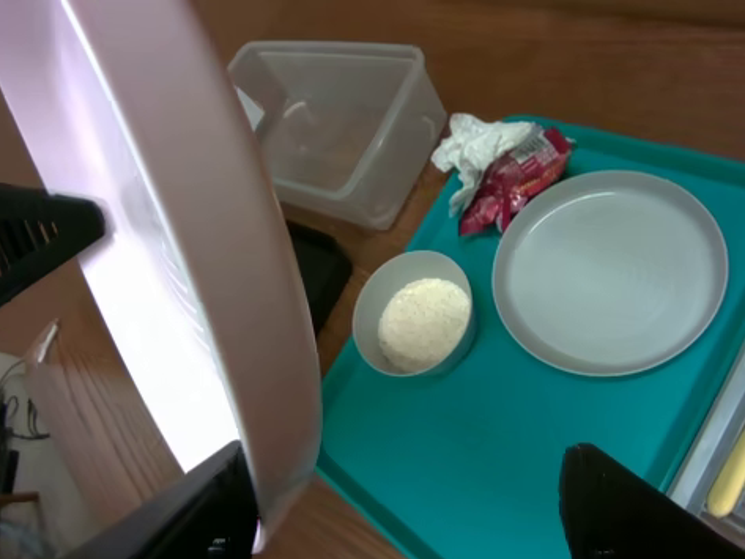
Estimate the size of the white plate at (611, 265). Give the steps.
Actual size ≈ 18.5 cm
Opposite edges: (493, 273), (726, 273)
Size in the image = 726 - 493 = 233 px
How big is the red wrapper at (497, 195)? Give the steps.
Actual size ≈ 12.7 cm
Opposite edges: (459, 232), (562, 135)
Size in the image = √((562 - 459)² + (232 - 135)²) = 141 px
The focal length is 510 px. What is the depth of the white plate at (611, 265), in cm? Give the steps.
Depth = focal length × actual size / size in the image = 510 × 18.5 / 233 = 40.5 cm
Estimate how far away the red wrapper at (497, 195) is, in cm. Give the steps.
Depth = focal length × actual size / size in the image = 510 × 12.7 / 141 = 45.9 cm
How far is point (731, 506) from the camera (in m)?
0.313
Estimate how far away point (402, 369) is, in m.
0.477
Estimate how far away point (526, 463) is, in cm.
40.9
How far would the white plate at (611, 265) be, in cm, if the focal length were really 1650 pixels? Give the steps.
Depth = focal length × actual size / size in the image = 1650 × 18.5 / 233 = 131.0 cm
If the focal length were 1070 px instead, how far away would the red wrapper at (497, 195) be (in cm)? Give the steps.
Depth = focal length × actual size / size in the image = 1070 × 12.7 / 141 = 96.4 cm
